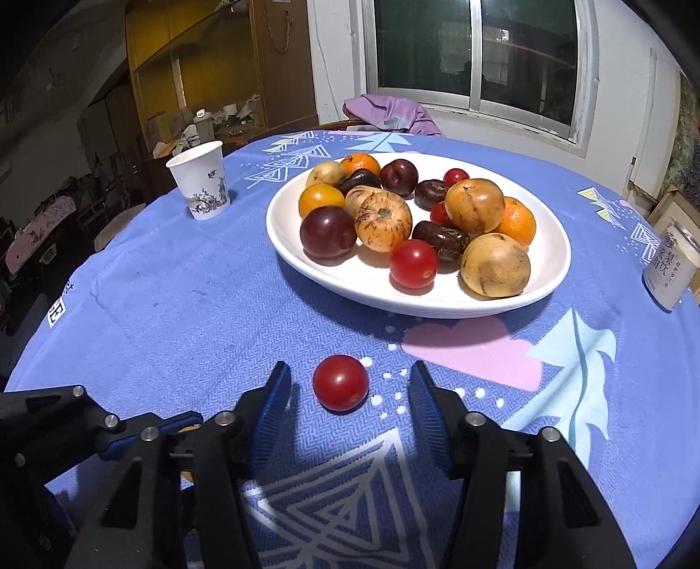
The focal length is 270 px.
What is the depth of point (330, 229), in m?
0.170
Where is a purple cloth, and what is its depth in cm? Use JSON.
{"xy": [393, 114], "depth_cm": 85.4}
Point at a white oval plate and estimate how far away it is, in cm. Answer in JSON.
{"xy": [437, 306], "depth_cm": 12.3}
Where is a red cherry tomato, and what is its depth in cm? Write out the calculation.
Location: (340, 383)
Edge pixels: (312, 384), (369, 384)
Span in the image = 369 - 312 = 57 px
Physical span ≈ 2.7 cm
Distance = focal length * physical span / span in the image = 270 * 2.7 / 57 = 12.8 cm
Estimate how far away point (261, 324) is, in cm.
17.1
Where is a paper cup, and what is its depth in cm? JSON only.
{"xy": [201, 181], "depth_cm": 25.0}
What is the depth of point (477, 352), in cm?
14.6
